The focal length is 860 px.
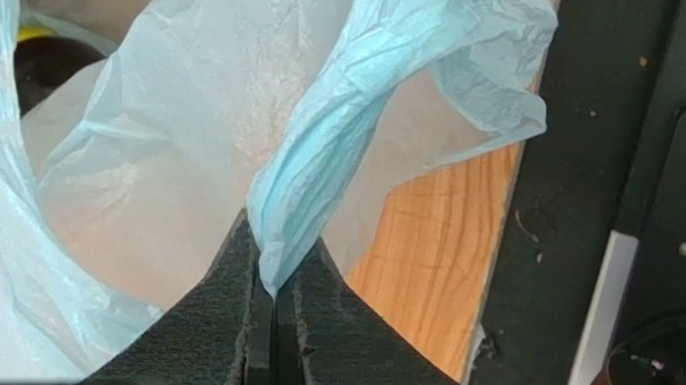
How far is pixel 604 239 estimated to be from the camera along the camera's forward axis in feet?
1.046

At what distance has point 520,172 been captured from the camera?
32.3cm

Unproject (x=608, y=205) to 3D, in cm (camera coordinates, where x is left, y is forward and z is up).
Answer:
(-9.4, 31.5, -0.4)

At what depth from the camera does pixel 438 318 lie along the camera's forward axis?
1.129 ft

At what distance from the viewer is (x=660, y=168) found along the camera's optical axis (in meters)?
0.300

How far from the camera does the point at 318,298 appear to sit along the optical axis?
0.107 m

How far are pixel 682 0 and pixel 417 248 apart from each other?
0.131m

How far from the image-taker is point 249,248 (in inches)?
4.80

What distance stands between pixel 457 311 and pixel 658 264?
3.07 inches

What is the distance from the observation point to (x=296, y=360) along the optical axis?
0.089 m

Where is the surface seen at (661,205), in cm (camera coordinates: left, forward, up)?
(-10.6, 29.7, -0.4)

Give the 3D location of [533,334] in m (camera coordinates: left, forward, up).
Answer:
(-0.071, 0.336, -0.053)

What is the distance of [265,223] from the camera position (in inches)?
4.44

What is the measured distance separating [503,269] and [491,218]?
0.067 feet

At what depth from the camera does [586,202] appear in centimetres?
31.7
